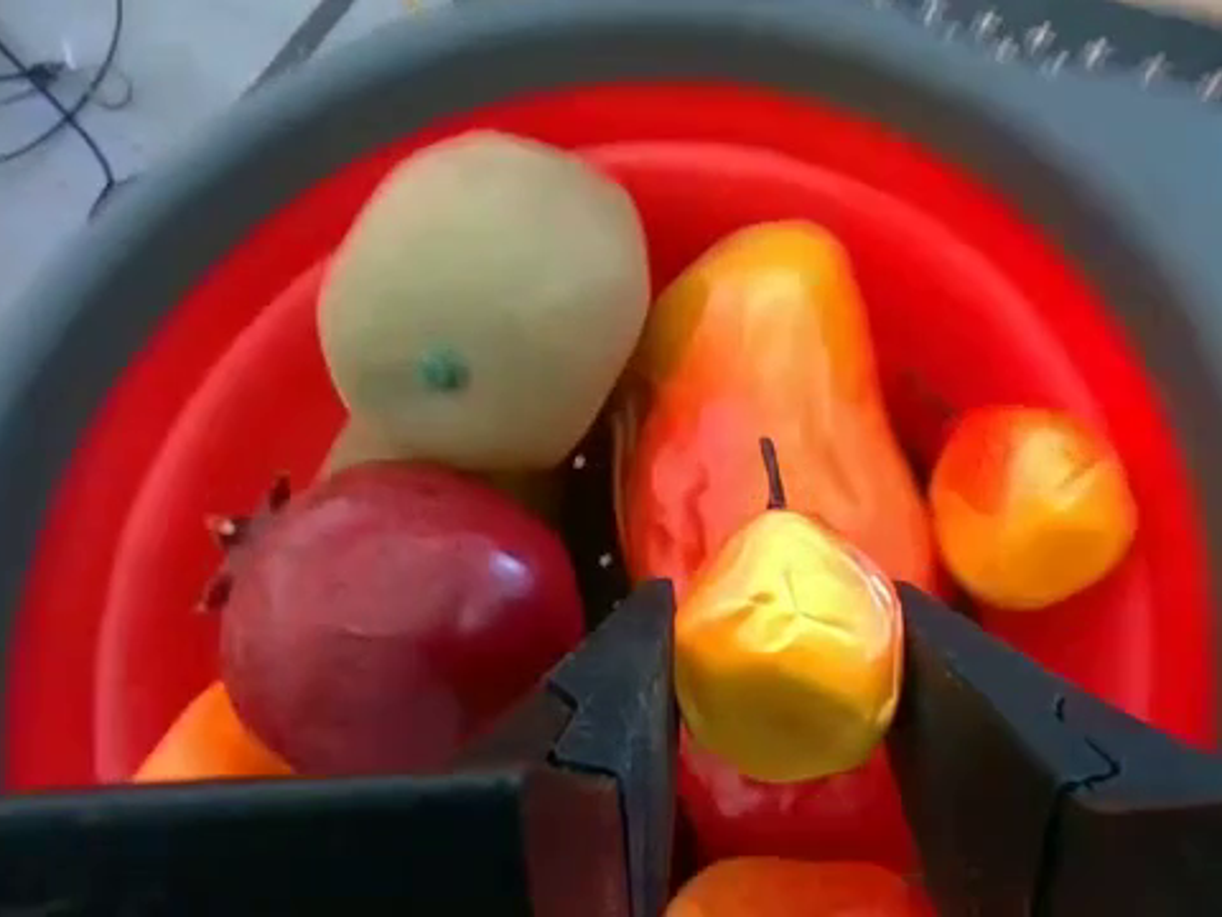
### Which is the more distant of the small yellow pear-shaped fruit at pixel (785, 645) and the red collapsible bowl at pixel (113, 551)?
the red collapsible bowl

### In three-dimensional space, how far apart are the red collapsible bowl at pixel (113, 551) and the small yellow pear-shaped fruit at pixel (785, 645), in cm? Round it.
12 cm

